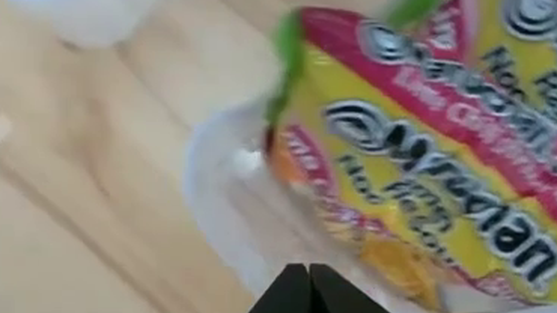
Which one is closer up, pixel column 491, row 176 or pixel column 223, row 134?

pixel column 491, row 176

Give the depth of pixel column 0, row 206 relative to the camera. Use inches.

8.5 inches

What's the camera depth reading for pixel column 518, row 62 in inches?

5.9 inches

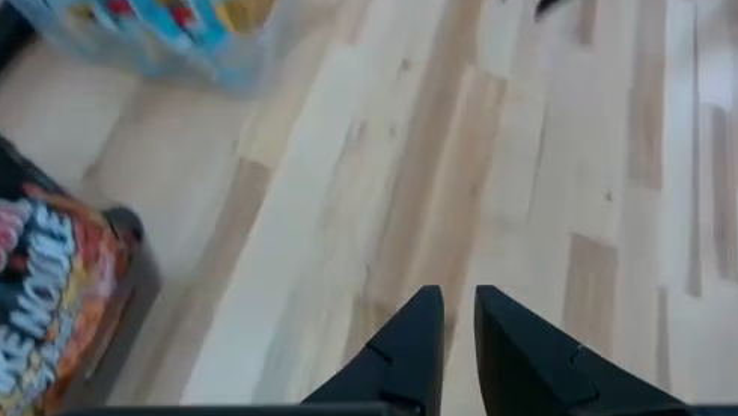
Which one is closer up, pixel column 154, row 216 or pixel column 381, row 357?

pixel column 381, row 357

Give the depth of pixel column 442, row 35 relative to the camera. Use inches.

20.3 inches

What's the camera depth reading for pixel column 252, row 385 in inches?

13.6 inches

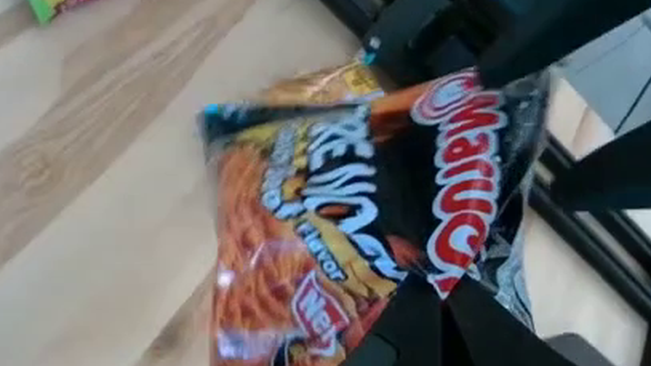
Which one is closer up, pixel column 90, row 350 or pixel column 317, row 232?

pixel column 317, row 232

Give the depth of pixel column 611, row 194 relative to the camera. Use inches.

5.1 inches

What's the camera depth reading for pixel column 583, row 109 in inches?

22.7 inches

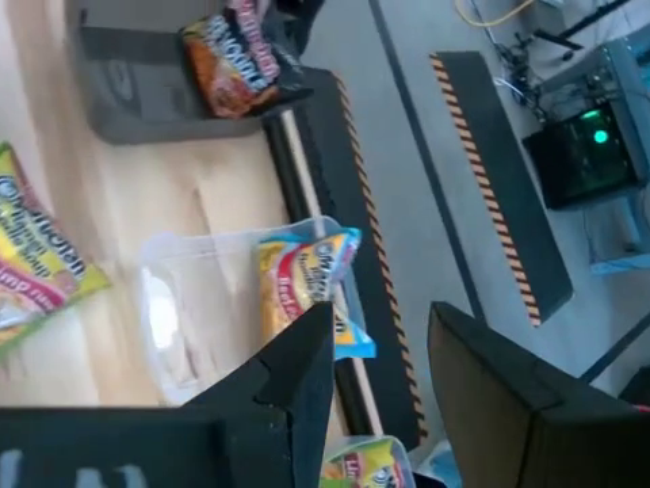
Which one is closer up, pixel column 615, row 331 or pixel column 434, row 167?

pixel column 434, row 167

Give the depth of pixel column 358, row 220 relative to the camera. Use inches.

63.1 inches

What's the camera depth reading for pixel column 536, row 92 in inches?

99.7 inches

